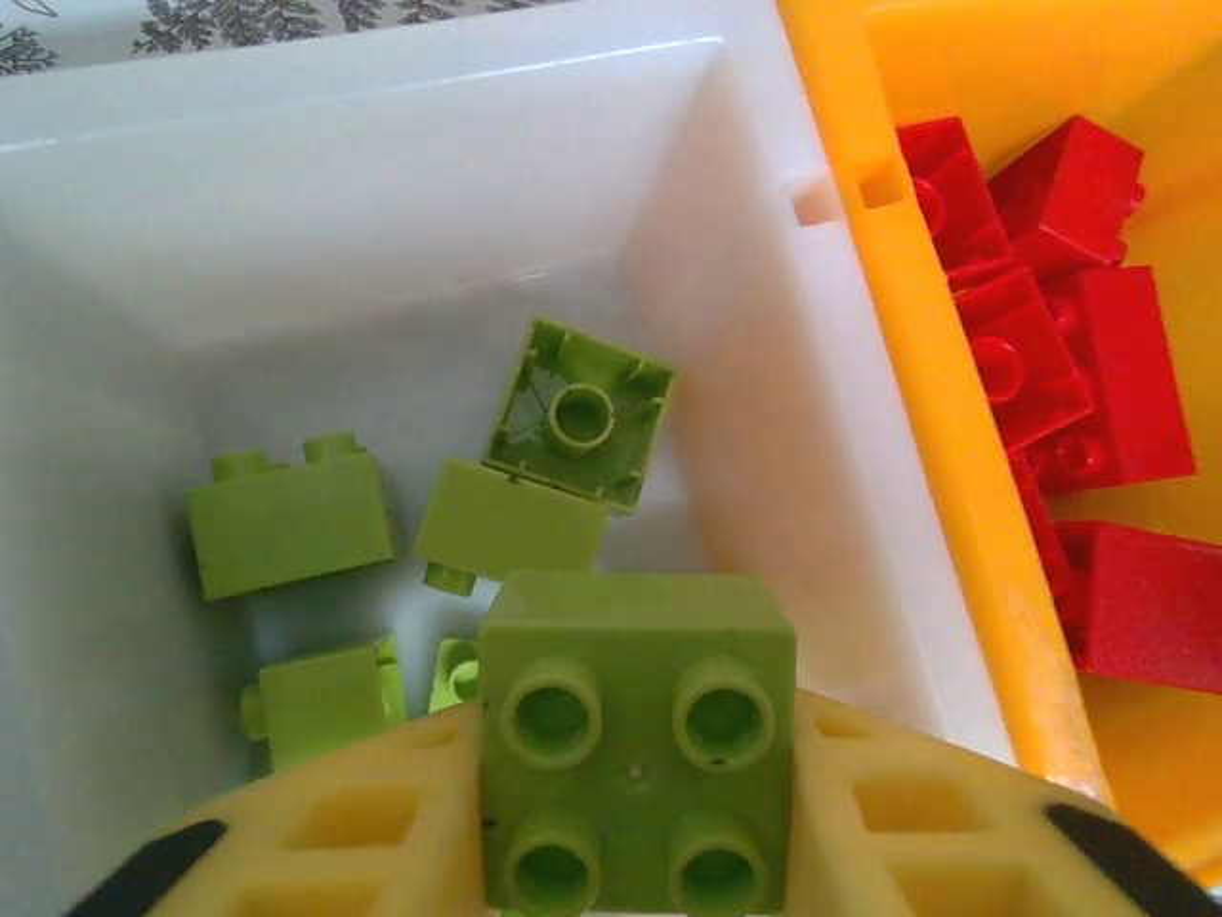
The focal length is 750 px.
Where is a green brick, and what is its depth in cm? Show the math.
Position in the image: (638, 755)
Endpoints: (484, 744), (791, 744)
Apparent span = 791 - 484 = 307 px
True span: about 3.1 cm
Distance = focal length * true span / apparent span = 750 * 3.1 / 307 = 7.6 cm
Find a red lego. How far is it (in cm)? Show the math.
Position in the image: (1066, 195)
Endpoints: (1033, 145), (1121, 259)
Apparent span = sqrt((1121 - 1033)^2 + (259 - 145)^2) = 144 px
True span: about 3.4 cm
Distance = focal length * true span / apparent span = 750 * 3.4 / 144 = 17.7 cm
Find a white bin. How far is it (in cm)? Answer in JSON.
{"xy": [270, 247], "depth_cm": 12.0}
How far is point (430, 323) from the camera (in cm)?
16.6
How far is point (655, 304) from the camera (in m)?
0.16
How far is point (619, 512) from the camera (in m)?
0.15
